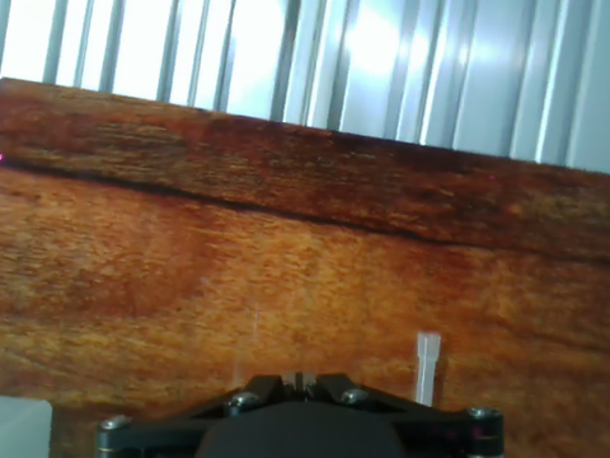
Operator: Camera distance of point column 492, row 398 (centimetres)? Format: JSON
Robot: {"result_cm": 40.1}
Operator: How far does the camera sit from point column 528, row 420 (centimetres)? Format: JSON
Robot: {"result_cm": 40.1}
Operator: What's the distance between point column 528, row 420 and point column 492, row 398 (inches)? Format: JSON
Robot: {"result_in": 1.1}
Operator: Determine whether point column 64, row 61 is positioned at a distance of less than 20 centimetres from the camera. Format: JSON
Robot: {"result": false}
